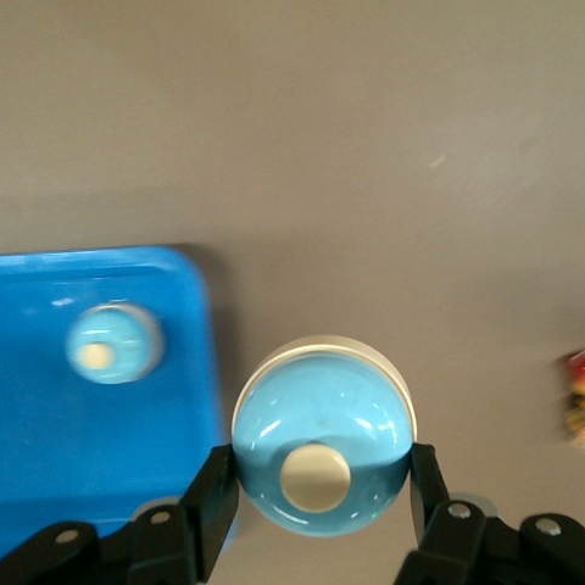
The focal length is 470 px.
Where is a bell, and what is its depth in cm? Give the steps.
Pixel: (322, 436)
Edge pixels: (298, 533), (345, 337)
Span in the image = √((345 − 298)² + (533 − 337)²) = 202 px
True span ≈ 6.4 cm
Distance = focal length × true span / span in the image = 470 × 6.4 / 202 = 14.9 cm
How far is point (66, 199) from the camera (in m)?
0.365
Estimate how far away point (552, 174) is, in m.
0.371
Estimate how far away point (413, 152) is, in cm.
36.5
